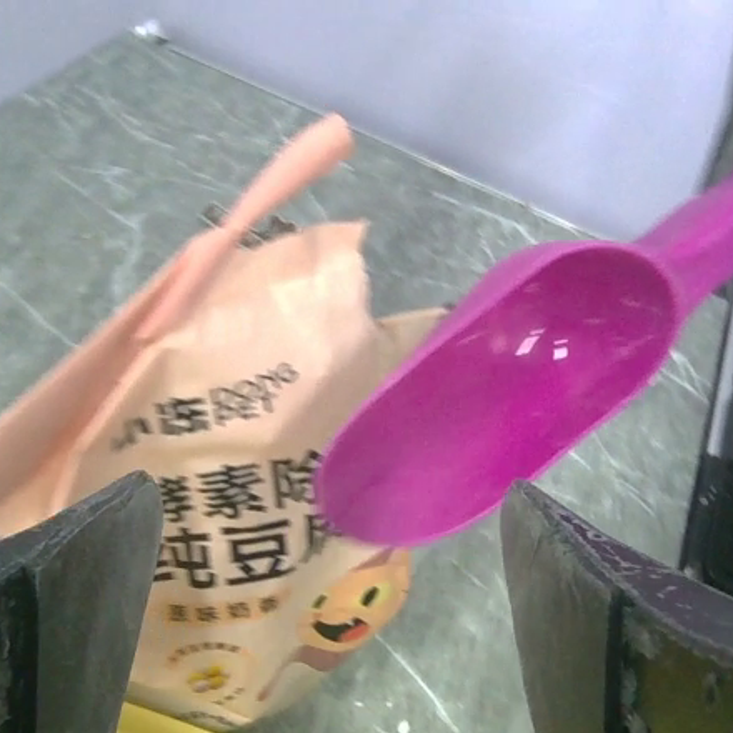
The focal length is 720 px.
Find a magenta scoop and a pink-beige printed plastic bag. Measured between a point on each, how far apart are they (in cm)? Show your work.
Magenta scoop: at (550, 345), depth ≈ 21.6 cm
Pink-beige printed plastic bag: at (217, 382), depth ≈ 23.1 cm
Gap in the image plane ≈ 10.4 cm
Depth gap = 23.1 − 21.6 = 1.5 cm
Total distance = √(gap in the image plane² + depth gap²) = √(10.4² + 1.5²) = 10.5 cm
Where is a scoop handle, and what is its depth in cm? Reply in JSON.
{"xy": [707, 240], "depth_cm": 20.6}
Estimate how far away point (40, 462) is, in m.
0.197
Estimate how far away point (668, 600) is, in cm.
8.3
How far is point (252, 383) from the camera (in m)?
0.239
